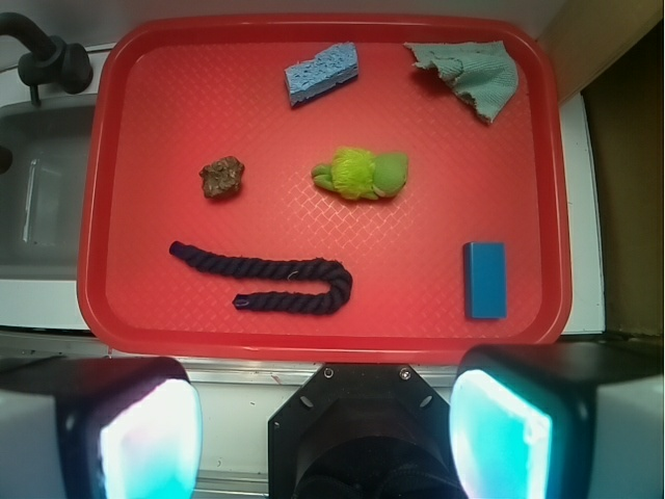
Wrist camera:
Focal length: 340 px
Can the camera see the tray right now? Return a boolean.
True

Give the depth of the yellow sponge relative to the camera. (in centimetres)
This image doesn't seem to have a yellow sponge in it.

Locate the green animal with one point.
(362, 173)

